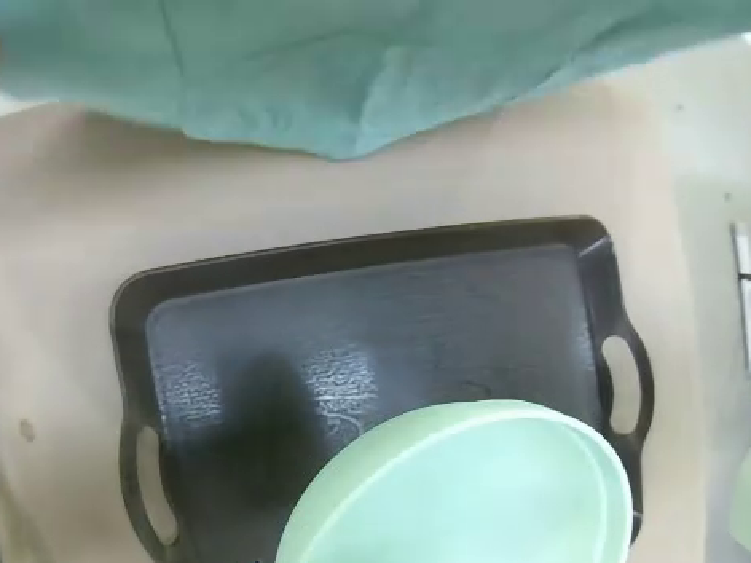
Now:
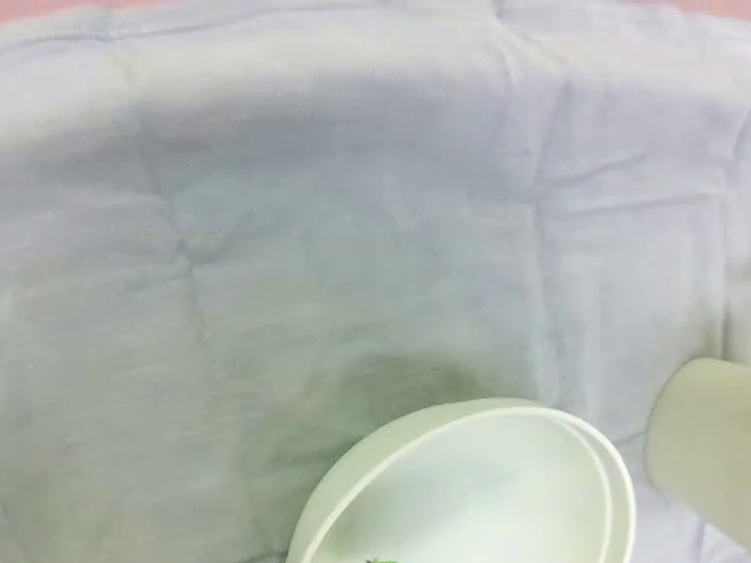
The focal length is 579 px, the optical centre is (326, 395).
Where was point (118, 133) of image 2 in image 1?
[199, 273]
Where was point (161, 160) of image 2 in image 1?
[215, 284]
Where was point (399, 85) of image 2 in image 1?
[310, 250]
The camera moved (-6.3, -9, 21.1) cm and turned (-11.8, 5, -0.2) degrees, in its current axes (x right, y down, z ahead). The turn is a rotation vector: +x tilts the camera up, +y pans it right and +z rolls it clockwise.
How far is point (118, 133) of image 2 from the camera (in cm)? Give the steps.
Match in image 1: (199, 273)
Lens distortion: too large to triangulate
Depth by eye: about 12.9 cm
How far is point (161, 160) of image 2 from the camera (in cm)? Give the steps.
Match in image 1: (215, 284)
Lens distortion: too large to triangulate
Depth by eye: about 13.7 cm
